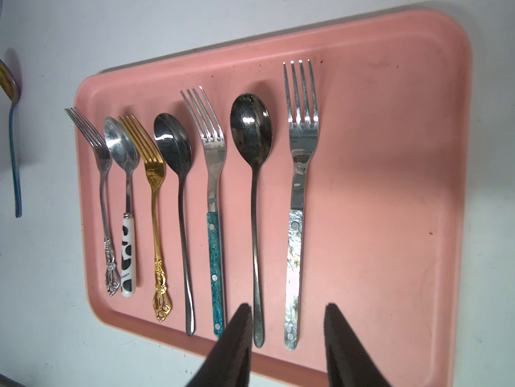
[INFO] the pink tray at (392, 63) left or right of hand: right
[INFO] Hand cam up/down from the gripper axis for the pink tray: up
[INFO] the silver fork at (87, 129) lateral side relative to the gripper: left
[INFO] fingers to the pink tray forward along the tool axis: 4.5in
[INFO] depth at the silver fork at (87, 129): 9.5in
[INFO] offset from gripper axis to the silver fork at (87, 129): left: 8.8in, then up: 1.5in
